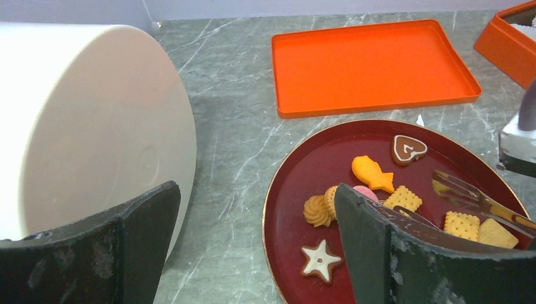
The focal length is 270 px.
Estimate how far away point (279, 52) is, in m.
0.525
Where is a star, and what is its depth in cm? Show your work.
Pixel: (320, 263)
Edge pixels: (304, 254), (336, 265)
Size in pixels = sqrt((336 - 304)^2 + (265 - 254)^2) = 34 px
Real size: about 3.8 cm
Depth = focal length * real size / size in pixels = 270 * 3.8 / 34 = 30.2 cm
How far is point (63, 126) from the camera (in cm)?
16.1
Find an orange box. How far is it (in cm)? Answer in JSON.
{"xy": [503, 44], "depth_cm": 43.7}
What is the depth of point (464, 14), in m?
0.539
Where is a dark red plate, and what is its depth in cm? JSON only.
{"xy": [315, 169], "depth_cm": 38.4}
